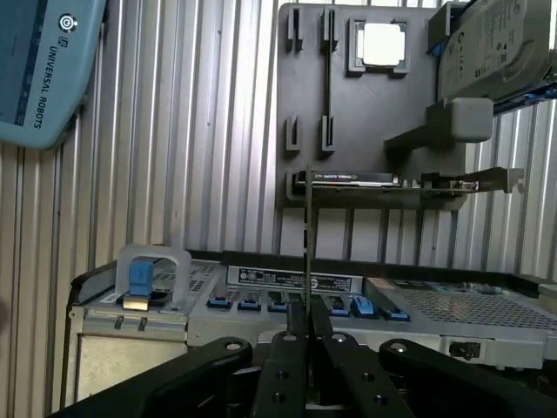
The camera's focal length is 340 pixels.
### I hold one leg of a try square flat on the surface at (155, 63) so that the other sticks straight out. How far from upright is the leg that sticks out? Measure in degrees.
0

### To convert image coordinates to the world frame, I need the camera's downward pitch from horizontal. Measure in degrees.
87

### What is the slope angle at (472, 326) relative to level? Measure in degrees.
87

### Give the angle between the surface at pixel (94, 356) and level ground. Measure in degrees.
2

